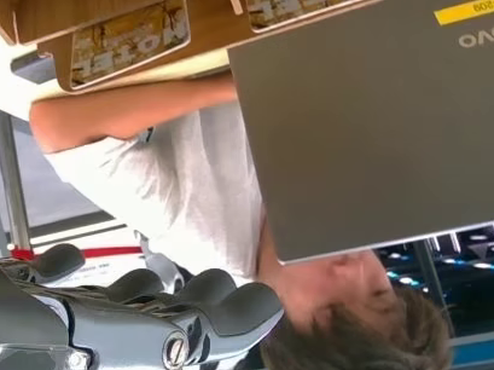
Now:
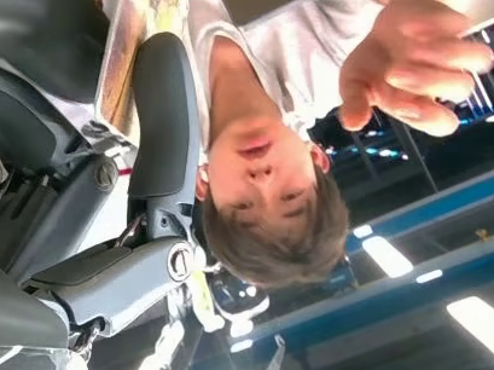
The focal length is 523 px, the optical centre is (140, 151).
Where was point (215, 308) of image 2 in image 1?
out of view
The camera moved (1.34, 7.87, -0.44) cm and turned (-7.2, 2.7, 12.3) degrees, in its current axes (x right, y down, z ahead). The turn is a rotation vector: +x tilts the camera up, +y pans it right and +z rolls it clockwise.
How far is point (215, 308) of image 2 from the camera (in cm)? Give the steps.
In image 1: out of view, so can't triangulate
Depth ≈ 201.5 cm
